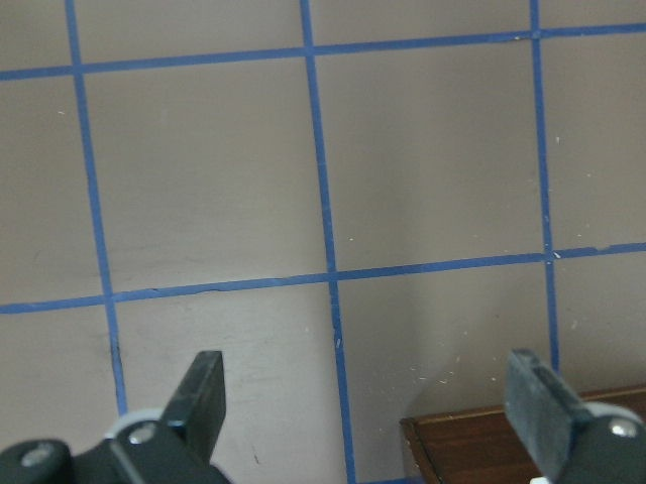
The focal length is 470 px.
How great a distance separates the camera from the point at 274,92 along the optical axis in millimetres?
491

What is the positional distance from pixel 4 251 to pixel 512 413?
1.720ft

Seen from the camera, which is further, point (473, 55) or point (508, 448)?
point (473, 55)

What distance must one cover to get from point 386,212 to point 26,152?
1.233ft

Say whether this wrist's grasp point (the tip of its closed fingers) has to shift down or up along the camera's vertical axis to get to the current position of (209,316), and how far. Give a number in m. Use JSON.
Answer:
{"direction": "down", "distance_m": 0.041}

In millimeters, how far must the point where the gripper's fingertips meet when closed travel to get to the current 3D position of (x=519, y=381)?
50

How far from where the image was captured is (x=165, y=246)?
19.41 inches

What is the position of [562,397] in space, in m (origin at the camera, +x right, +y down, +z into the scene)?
(0.055, 0.037, 0.111)

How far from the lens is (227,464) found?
50.7 cm

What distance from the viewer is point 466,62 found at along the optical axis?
50.0 cm

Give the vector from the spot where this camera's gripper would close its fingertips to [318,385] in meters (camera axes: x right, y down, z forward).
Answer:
(-0.025, 0.118, 0.349)

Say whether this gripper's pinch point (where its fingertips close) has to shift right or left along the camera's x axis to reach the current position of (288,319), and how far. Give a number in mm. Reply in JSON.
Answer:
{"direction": "left", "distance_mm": 57}

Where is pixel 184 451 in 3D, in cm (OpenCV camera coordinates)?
(-2.8, 4.1, 9.1)

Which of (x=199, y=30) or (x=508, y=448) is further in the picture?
(x=199, y=30)

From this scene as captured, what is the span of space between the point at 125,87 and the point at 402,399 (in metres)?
0.440

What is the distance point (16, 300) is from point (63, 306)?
0.156 ft

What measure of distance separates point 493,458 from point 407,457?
94mm

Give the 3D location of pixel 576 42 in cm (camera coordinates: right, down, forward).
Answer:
(26.4, -21.3, 50.5)

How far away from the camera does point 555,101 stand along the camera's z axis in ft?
1.663

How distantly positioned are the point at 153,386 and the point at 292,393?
147mm

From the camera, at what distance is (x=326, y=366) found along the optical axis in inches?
20.00

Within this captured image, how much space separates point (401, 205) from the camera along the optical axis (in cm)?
50.4

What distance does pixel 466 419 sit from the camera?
49.5 cm

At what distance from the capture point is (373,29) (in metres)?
0.493
